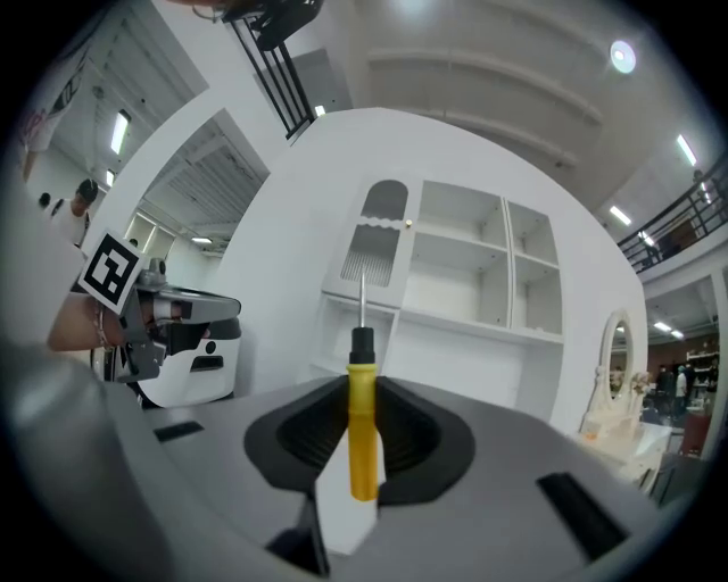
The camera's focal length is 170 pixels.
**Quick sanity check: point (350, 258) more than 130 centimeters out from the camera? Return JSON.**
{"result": false}

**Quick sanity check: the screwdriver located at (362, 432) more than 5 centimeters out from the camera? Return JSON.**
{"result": true}

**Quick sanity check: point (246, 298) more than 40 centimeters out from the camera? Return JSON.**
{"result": true}

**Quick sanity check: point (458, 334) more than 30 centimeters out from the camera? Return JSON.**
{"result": true}

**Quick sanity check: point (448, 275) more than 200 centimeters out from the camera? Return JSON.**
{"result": false}

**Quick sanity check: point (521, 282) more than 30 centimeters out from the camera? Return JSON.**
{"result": true}

